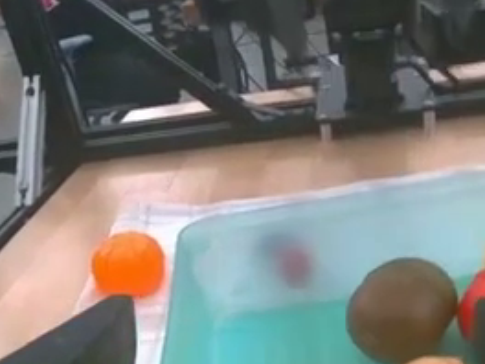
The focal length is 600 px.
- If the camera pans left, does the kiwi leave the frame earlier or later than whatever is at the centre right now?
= earlier
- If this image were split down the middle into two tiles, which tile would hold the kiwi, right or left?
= right
